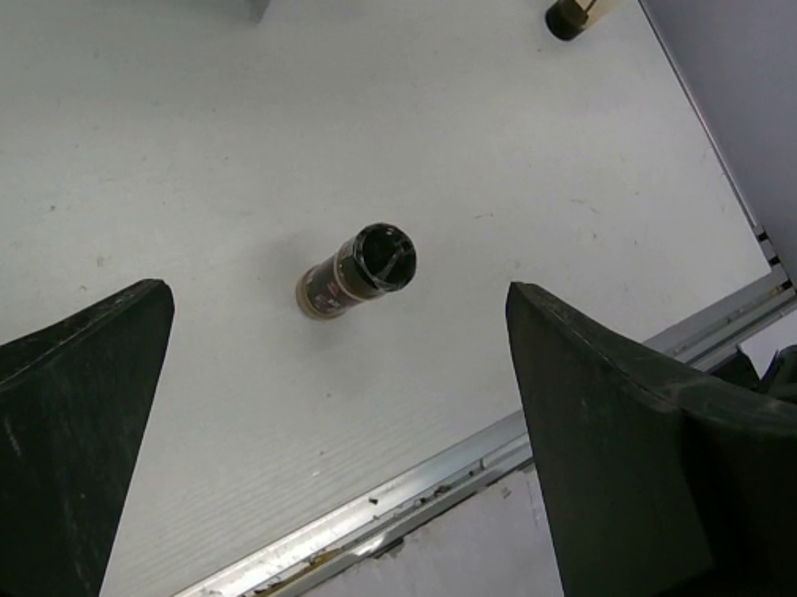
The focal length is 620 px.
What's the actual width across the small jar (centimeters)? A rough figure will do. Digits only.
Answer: 4
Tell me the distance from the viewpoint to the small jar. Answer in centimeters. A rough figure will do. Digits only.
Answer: 35
